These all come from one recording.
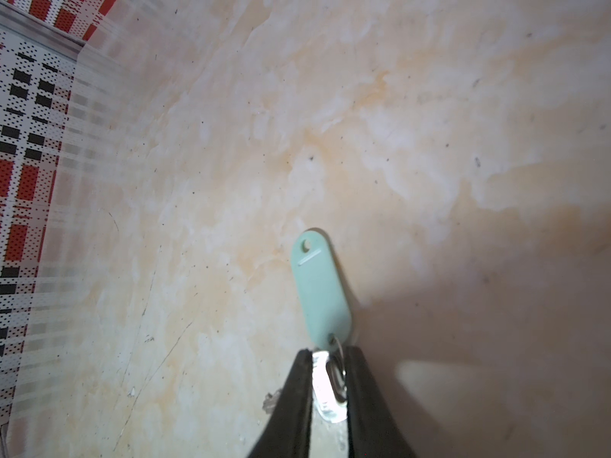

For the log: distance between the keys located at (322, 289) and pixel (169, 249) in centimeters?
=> Approximately 14.8 cm.
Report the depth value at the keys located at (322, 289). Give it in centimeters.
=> Approximately 11.2 cm.
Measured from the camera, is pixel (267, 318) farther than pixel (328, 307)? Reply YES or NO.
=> YES.
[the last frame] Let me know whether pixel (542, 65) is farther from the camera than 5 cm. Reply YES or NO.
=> YES.
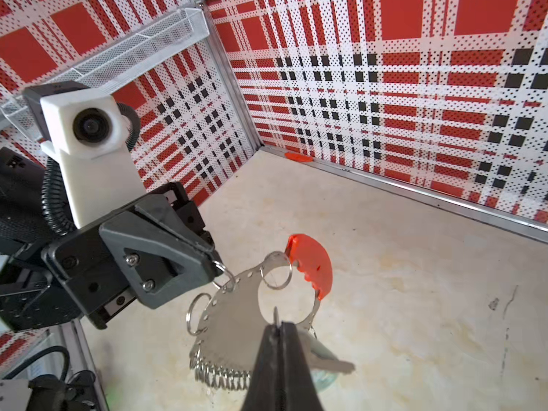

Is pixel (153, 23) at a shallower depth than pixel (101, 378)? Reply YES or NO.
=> NO.
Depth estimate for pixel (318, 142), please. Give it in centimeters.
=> Approximately 76.0 cm.
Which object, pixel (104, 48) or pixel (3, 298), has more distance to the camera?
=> Pixel (104, 48).
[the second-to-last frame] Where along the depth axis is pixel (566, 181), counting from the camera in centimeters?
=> Approximately 6.4 cm.
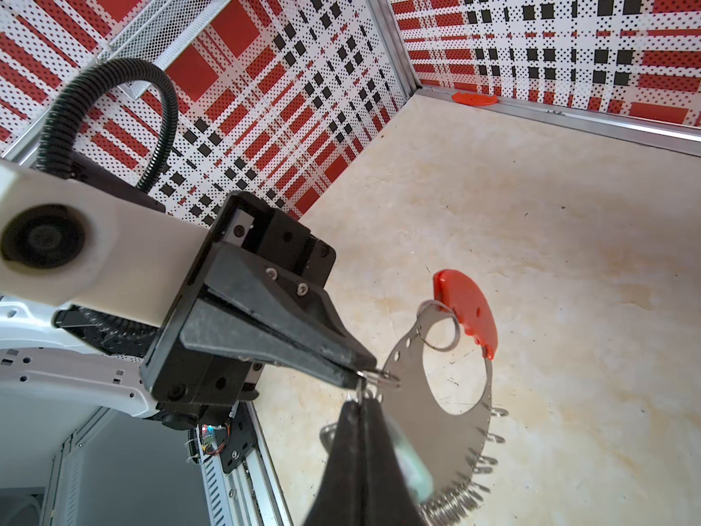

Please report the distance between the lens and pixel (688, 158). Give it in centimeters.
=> Approximately 36.9 cm.
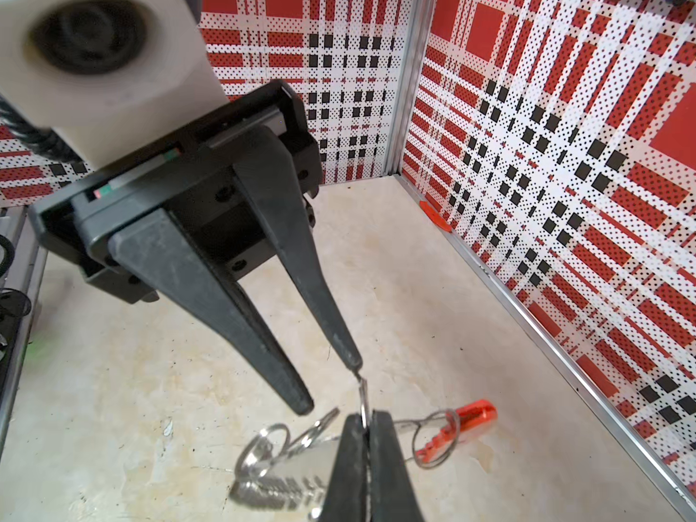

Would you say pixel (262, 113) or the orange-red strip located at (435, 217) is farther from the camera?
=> The orange-red strip located at (435, 217).
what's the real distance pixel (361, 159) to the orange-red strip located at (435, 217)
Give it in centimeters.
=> Approximately 25.6 cm.
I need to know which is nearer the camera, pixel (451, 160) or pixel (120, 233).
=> Pixel (120, 233).
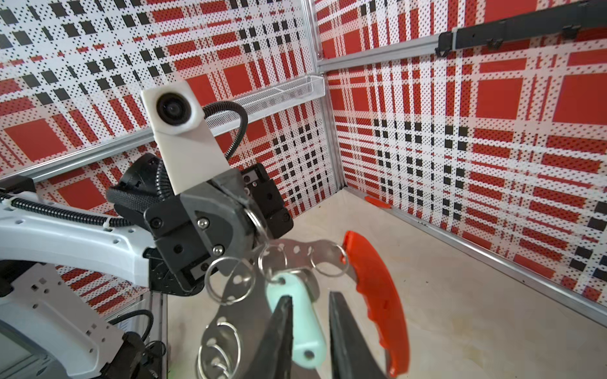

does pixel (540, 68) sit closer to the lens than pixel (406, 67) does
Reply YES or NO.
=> YES.
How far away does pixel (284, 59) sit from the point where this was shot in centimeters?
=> Approximately 72.3 cm.
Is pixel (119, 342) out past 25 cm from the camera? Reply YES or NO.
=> YES.
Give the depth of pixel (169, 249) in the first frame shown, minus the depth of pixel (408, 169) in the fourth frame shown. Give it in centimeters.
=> -65.6 cm.
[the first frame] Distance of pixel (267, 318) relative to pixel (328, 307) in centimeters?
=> Approximately 3.9 cm.
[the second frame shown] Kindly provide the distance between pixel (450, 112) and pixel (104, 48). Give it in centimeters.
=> Approximately 75.1 cm.
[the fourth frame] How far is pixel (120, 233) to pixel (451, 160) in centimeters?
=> Approximately 70.8 cm.
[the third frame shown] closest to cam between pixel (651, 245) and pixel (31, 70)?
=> Pixel (651, 245).
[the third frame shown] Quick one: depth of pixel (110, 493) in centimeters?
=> Approximately 63.6 cm.
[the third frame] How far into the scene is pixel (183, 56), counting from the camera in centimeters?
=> Approximately 54.1 cm.
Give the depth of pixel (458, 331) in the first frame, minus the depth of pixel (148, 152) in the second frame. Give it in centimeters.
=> -63.8 cm.
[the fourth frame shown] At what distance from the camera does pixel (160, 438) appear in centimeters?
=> Approximately 39.0 cm.
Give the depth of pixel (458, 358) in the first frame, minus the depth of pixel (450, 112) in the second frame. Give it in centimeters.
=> -38.5 cm.
